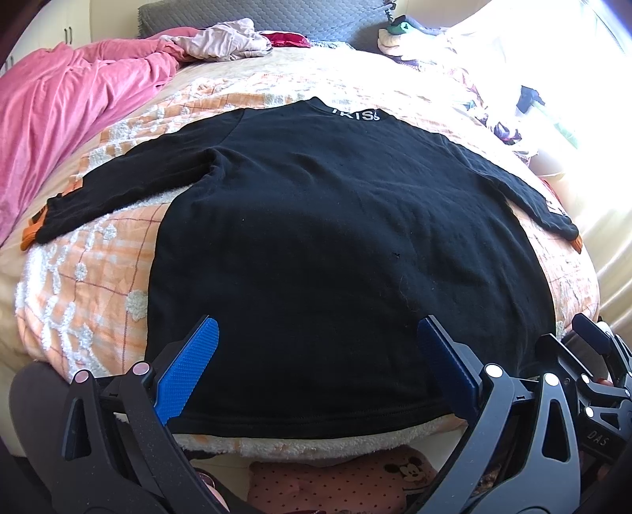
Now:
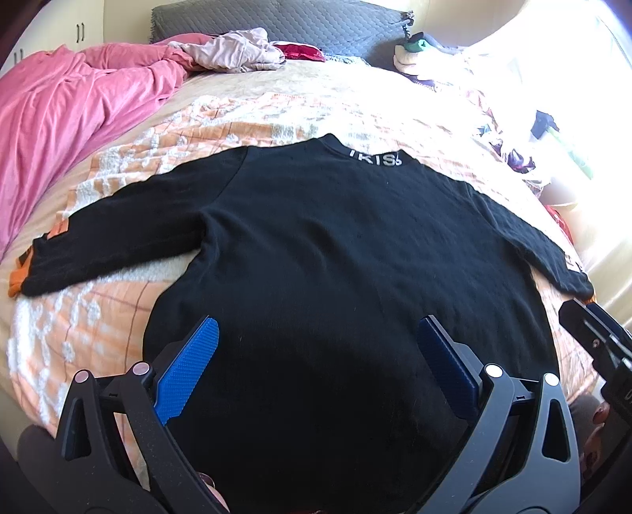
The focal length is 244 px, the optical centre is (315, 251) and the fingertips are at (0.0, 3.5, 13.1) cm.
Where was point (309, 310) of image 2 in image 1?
[299, 204]
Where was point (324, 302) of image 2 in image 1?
[312, 199]
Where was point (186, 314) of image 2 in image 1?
[196, 208]
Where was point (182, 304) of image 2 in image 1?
[193, 203]
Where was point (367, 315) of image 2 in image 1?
[349, 208]
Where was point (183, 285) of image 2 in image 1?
[195, 190]
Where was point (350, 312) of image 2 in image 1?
[334, 206]
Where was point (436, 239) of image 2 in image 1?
[410, 170]
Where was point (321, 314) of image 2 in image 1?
[309, 206]
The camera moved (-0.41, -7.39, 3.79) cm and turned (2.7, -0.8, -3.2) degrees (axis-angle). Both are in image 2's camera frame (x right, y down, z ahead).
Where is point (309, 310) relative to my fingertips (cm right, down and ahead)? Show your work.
Same point in image 1: (299, 204)
Lens distortion: small
Corrected for the turn = (299, 204) rotated by (-2.7, 0.8, 3.2) degrees = (305, 215)
Shift in y = 215 - 310 = -95 px
Pixels from centre = 215 - 251 = -36 px
Depth = (focal length * move down - pixels from centre * move ahead) / shift = (244 * (-7.39) - (-36) * 3.79) / (-95) = (-1803.16 - (-136.44)) / (-95) = -1666.72 / (-95) = 17.5 cm
Right of the camera = (x - centre x) * depth / focal length = (309 - 315) * 17.5 / 244 = -0.4 cm
Down from the camera = (y - centre y) * depth / focal length = (310 - 251) * 17.5 / 244 = 4.2 cm
From the fingertips = (right, down, depth) - fingertips = (-0.4, 4.2, 17.5) - (0.0, 3.5, 13.1) = (-0.4, 0.7, 4.4) cm
Between the fingers? no
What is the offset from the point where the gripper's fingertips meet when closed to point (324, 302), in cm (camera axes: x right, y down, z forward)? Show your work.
Same point in image 1: (312, 199)
Lens distortion: small
Corrected for the turn = (312, 199) rotated by (-2.7, 0.8, 3.2) degrees = (318, 211)
Shift in y = 211 - 302 = -91 px
Pixels from centre = 211 - 251 = -40 px
Depth = (focal length * move down - pixels from centre * move ahead) / shift = (244 * (-7.39) - (-40) * 3.79) / (-91) = (-1803.16 - (-151.6)) / (-91) = -1651.56 / (-91) = 18.1 cm
Right of the camera = (x - centre x) * depth / focal length = (324 - 315) * 18.1 / 244 = 0.7 cm
Down from the camera = (y - centre y) * depth / focal length = (302 - 251) * 18.1 / 244 = 3.8 cm
From the fingertips = (right, down, depth) - fingertips = (0.7, 3.8, 18.1) - (0.0, 3.5, 13.1) = (0.7, 0.3, 5.0) cm
Between the fingers? no
